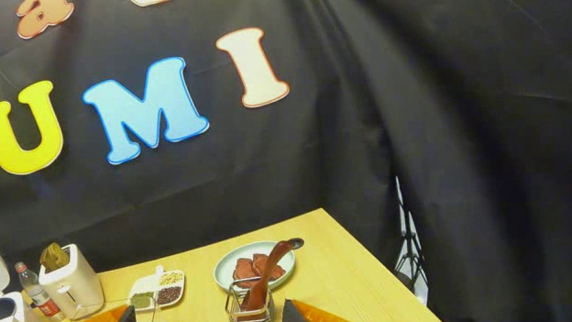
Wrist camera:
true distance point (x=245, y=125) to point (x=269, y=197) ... 0.283 m.
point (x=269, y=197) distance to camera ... 0.981 m.
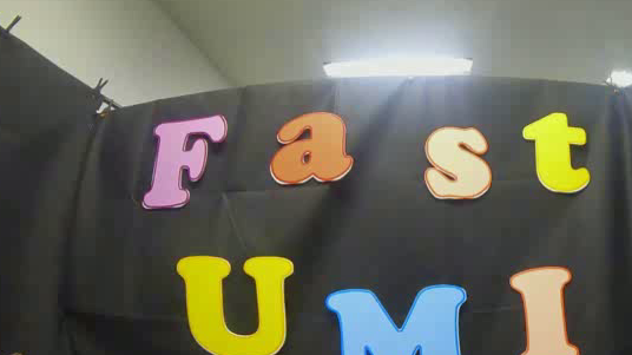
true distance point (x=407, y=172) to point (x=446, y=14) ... 1.944 m.
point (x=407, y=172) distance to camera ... 1.000 m.
